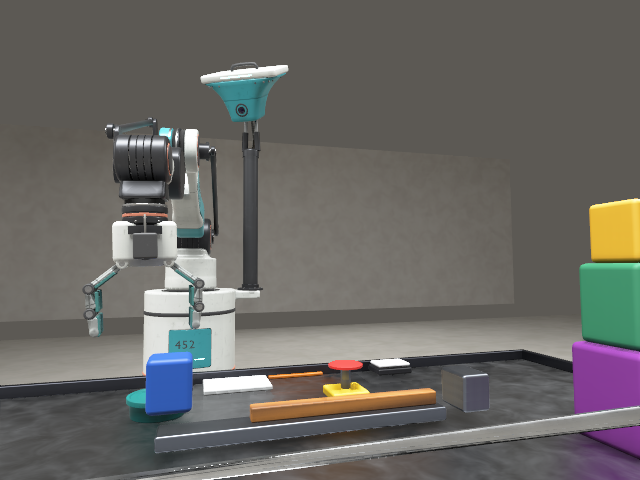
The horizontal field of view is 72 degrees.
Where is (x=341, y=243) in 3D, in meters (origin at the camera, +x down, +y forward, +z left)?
(0.092, 11.671, -0.567)

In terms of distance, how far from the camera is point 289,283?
1122.6 centimetres

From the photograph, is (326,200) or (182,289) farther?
(326,200)

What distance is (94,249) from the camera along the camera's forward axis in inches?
395.33

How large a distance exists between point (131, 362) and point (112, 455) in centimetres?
523.6

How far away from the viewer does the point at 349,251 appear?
11.719 meters

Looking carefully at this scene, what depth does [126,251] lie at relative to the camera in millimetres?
618

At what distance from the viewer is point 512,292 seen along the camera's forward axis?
42.778 ft

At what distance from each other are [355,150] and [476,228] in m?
4.238

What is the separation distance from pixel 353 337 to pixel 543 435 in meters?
6.780

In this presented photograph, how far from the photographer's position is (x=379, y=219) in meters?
12.010

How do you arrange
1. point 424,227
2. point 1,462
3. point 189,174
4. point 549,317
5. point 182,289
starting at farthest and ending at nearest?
point 424,227 > point 549,317 > point 182,289 > point 189,174 > point 1,462

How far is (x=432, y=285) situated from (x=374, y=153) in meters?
3.995

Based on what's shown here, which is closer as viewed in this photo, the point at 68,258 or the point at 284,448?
the point at 284,448

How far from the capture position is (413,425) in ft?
2.350

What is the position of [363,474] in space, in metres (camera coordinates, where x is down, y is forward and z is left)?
(0.291, 0.549, -0.054)

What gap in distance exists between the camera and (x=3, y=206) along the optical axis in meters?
9.600

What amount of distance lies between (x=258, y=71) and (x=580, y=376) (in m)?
1.232

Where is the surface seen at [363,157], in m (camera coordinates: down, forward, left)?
(-2.236, 11.988, -1.179)

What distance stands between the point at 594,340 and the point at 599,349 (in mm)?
21

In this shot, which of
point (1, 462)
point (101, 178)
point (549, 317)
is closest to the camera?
point (1, 462)

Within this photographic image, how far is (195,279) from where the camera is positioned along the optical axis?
0.656 meters

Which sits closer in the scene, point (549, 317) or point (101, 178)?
point (549, 317)
